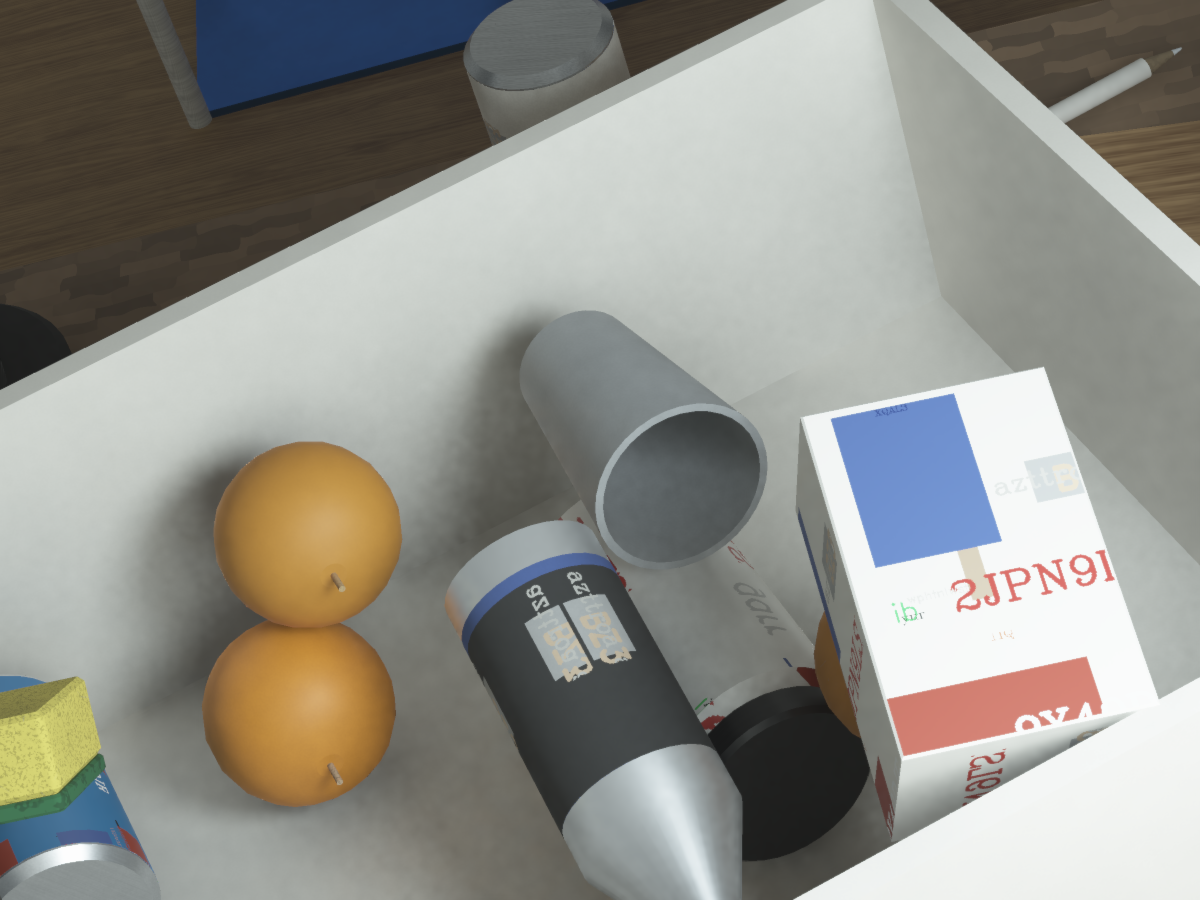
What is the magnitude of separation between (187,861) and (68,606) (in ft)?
0.362

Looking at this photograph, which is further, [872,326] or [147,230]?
[147,230]

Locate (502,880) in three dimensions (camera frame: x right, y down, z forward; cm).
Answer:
(-3.6, 15.9, 116.0)

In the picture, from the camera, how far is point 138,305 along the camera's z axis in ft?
4.834

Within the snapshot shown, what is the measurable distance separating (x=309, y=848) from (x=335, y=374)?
0.182 m

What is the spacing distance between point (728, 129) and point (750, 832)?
28.7 cm

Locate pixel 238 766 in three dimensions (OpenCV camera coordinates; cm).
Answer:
(-13.5, 11.8, 117.4)

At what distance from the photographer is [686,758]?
1047mm

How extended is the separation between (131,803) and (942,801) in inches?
15.95

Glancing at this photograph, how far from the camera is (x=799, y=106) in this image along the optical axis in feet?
4.070

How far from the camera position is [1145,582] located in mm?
1187

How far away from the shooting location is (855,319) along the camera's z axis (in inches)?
51.87

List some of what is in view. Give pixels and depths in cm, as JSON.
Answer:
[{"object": "box", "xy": [964, 589], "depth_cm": 94.6}, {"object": "pen", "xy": [1110, 86], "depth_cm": 139.5}]

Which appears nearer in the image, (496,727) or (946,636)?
(946,636)

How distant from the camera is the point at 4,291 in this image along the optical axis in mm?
1507

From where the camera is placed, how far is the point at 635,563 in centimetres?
113.7

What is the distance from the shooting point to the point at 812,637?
47.60 inches

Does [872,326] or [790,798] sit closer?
[790,798]
